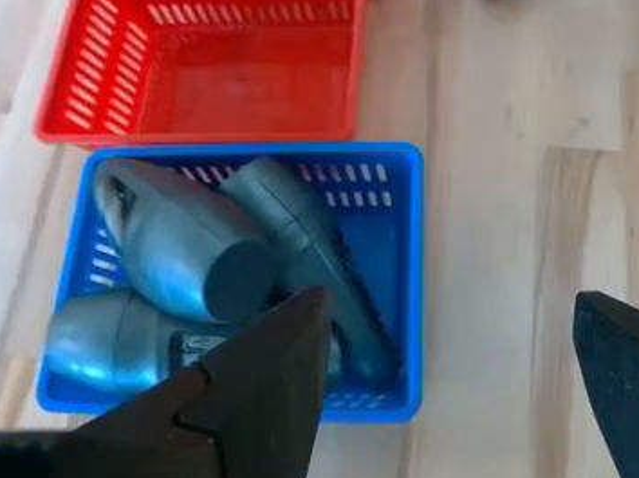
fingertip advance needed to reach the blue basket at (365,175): 0.174 m
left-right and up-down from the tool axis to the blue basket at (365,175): 0.028 m left / 0.025 m down
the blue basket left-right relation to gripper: Left
